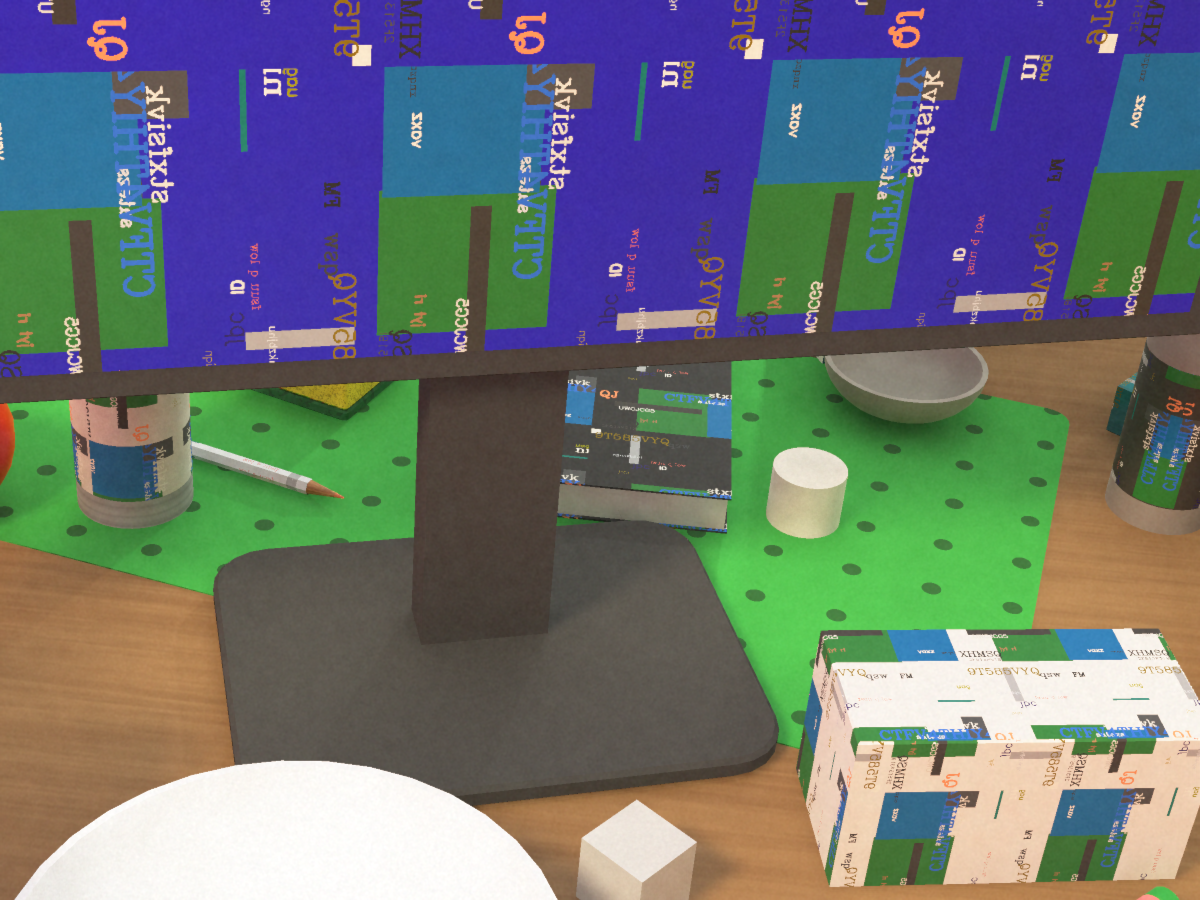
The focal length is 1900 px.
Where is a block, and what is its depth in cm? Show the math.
Pixel: (635, 858)
Endpoints: (580, 850), (695, 850)
Size in pixels = 695 - 580 = 115 px
Real size ≈ 4.2 cm
Depth = focal length · real size / size in pixels = 1900 · 4.2 / 115 = 69.4 cm
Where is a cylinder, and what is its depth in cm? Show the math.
Pixel: (806, 492)
Endpoints: (800, 537), (813, 448)
Size in pixels = √((813 - 800)² + (537 - 448)²) = 90 px
Real size ≈ 4.4 cm
Depth = focal length · real size / size in pixels = 1900 · 4.4 / 90 = 92.9 cm
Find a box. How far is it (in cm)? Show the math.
Pixel: (999, 756)
Endpoints: (997, 629), (998, 882)
Size in pixels = √((998 - 997)² + (882 - 629)²) = 253 px
Real size ≈ 9.6 cm
Depth = focal length · real size / size in pixels = 1900 · 9.6 / 253 = 72.1 cm
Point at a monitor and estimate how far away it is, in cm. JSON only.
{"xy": [543, 259], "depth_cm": 70.4}
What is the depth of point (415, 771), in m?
0.738
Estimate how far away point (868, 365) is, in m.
1.041
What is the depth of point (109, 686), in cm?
78.2
